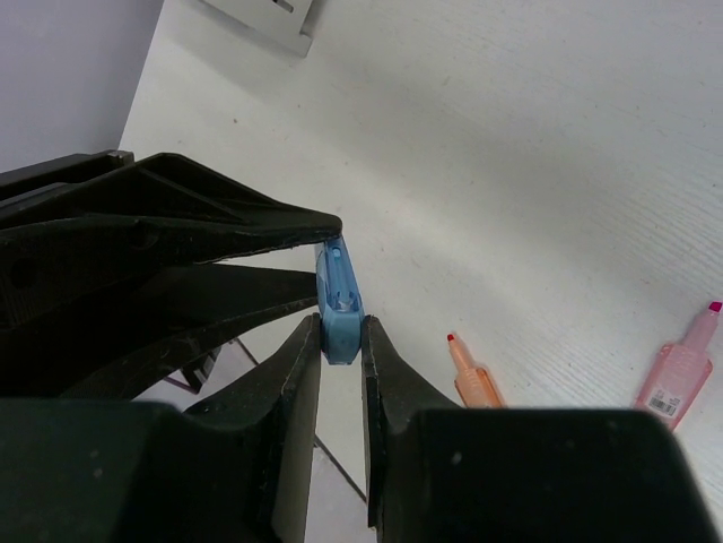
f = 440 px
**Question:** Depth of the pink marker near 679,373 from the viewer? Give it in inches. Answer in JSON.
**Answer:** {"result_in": 10}

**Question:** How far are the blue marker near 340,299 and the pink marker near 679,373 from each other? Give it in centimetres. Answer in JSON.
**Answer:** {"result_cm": 24}

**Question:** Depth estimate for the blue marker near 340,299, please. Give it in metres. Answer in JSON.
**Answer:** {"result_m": 0.14}

